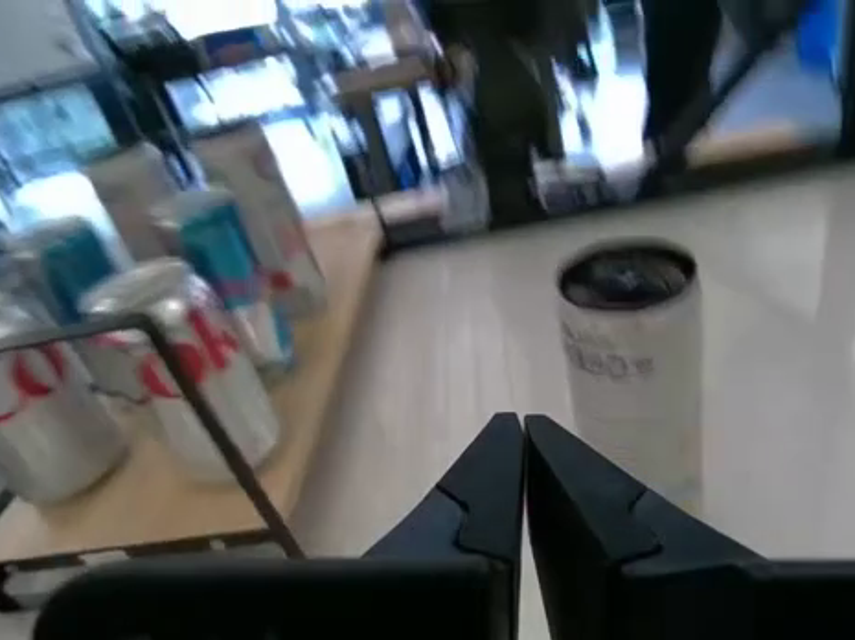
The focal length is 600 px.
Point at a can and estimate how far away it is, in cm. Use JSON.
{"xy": [626, 370], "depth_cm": 22.4}
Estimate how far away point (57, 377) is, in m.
0.34
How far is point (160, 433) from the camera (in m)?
0.33
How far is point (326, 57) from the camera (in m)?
3.35
